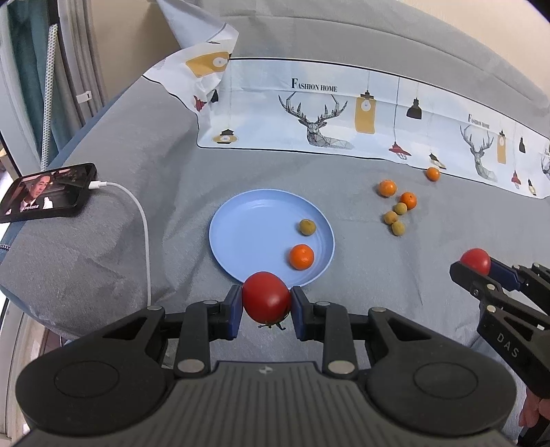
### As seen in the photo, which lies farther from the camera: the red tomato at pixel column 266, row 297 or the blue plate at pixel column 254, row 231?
blue plate

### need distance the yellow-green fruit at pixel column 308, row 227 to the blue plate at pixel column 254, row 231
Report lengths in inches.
3.4

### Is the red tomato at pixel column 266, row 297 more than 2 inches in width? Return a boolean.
false

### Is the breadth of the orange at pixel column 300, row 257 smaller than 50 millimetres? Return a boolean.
true

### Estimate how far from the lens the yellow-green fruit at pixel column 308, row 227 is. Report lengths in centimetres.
41.1

